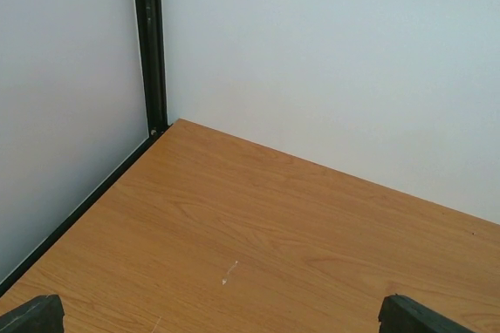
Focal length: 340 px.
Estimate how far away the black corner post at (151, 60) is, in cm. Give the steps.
Real size ≈ 3.7 cm
Endpoints: (141, 61), (163, 59)
Size in the image = √((163 - 141)² + (61 - 59)²) = 22 px
Depth = focal length × real size / size in the image = 340 × 3.7 / 22 = 57.2 cm
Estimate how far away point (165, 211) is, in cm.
50.0
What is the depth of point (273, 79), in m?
0.533
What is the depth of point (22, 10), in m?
0.364
